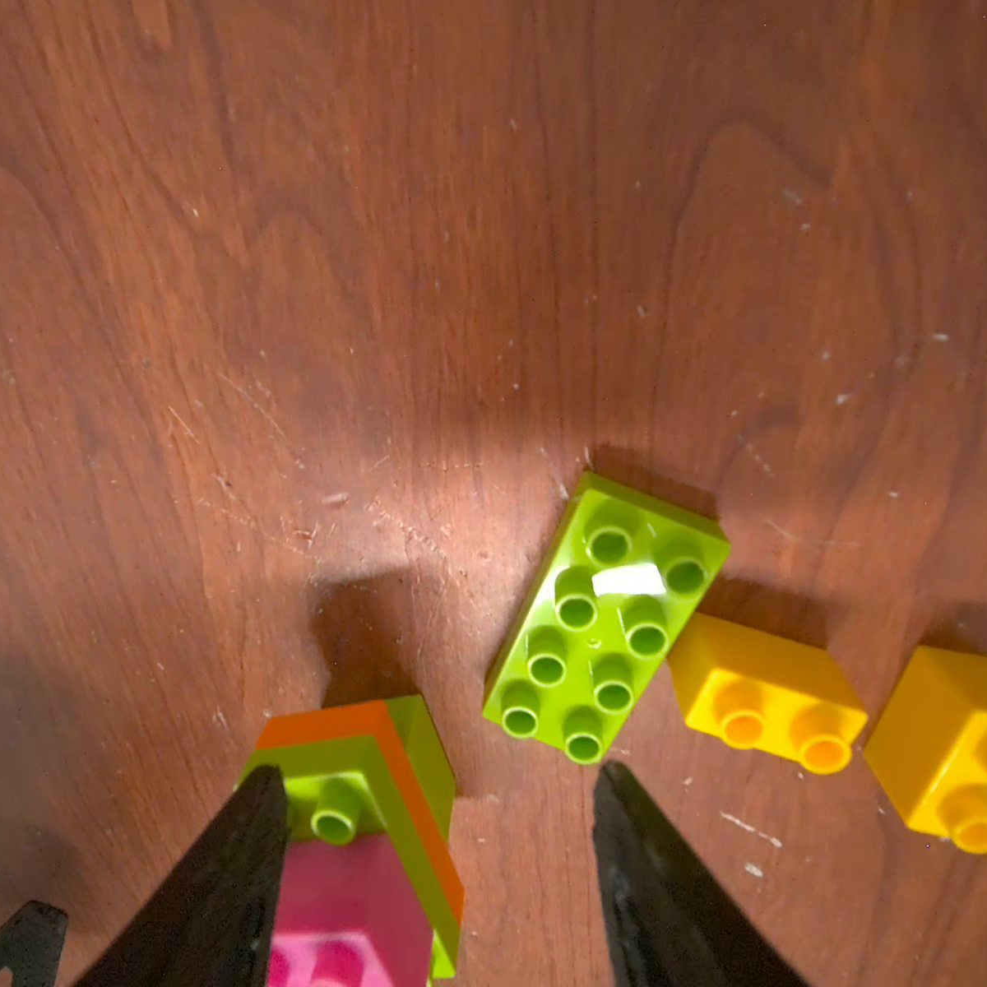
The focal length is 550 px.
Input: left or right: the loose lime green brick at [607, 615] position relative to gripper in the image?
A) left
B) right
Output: B
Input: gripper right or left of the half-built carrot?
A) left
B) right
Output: B
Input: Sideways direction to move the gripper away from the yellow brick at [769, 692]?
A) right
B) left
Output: B
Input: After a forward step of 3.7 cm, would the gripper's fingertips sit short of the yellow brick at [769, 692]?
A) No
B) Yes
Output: A
